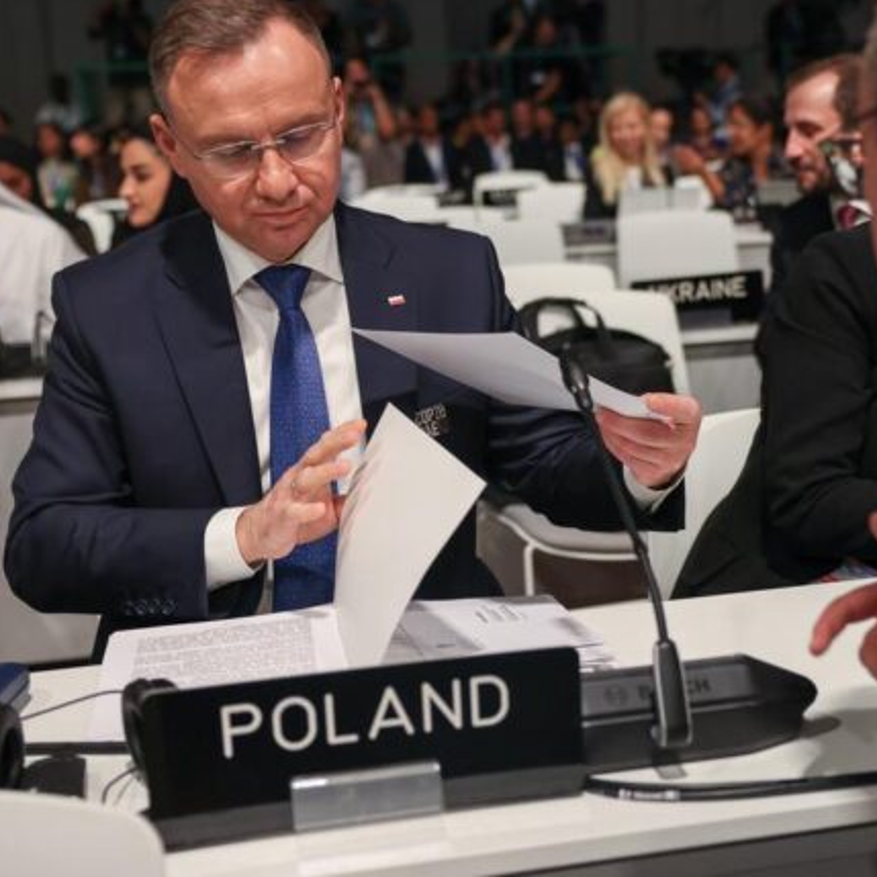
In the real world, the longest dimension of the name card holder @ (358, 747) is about 0.28 m.
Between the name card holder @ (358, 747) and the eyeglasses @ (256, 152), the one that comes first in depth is the name card holder.
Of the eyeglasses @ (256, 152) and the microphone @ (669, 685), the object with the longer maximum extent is the microphone.
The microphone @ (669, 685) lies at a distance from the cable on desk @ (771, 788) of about 0.10 m.
